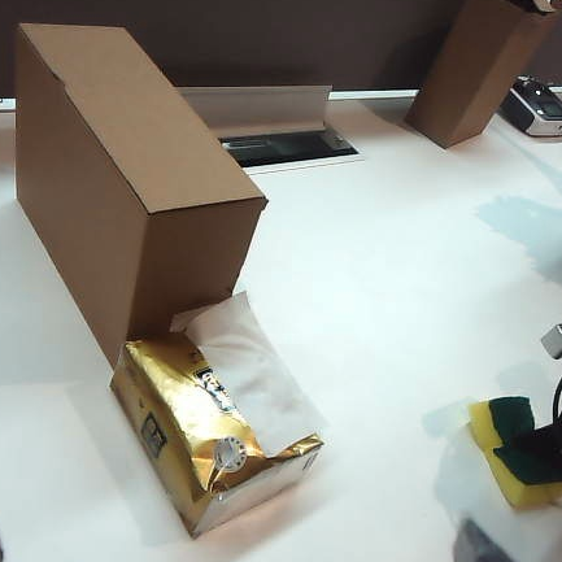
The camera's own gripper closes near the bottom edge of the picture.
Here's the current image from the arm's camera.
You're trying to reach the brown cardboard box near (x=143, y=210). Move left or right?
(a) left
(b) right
a
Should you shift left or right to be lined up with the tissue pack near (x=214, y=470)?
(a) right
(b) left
b
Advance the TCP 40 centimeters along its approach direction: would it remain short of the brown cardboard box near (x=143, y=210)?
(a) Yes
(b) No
b
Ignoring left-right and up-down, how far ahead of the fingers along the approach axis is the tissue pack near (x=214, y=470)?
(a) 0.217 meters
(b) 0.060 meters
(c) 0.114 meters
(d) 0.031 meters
a
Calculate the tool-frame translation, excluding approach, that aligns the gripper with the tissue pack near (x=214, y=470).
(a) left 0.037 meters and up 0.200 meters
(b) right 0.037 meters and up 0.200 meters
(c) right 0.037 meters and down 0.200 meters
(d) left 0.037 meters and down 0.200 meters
d
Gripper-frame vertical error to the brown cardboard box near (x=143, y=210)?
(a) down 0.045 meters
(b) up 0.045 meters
a
